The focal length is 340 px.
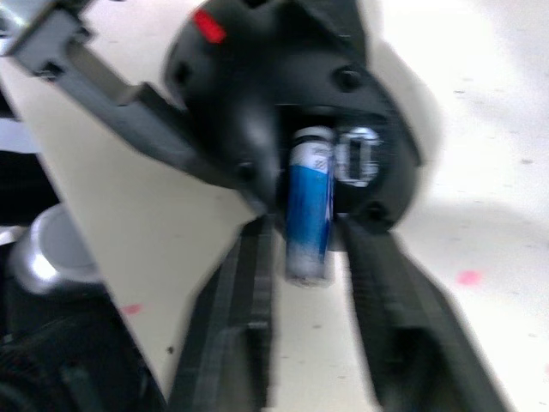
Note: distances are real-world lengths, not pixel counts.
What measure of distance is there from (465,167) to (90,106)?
12.0 centimetres

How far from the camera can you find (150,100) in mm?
96

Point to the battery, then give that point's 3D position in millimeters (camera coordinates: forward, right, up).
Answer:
(307, 215), at (94, 9, -4)

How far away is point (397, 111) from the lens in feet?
0.313

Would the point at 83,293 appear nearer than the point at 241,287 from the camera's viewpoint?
No

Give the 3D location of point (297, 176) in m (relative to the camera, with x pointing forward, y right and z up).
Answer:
(0.097, 0.006, 0.007)

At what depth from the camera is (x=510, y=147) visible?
0.366 ft

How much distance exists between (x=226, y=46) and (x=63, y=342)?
0.751 ft

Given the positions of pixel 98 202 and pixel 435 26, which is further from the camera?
pixel 98 202

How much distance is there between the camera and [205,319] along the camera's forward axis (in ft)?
0.206

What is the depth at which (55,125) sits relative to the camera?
0.507 feet

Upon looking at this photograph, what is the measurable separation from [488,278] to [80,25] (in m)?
0.143

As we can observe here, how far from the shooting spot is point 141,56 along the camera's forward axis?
145mm

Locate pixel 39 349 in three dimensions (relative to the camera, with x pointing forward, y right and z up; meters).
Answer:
(0.209, -0.149, -0.094)

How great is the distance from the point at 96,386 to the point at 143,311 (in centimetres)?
12.6

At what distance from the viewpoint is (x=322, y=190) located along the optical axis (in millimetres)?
95

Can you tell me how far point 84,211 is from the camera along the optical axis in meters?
0.149

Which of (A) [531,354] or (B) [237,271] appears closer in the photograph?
(B) [237,271]
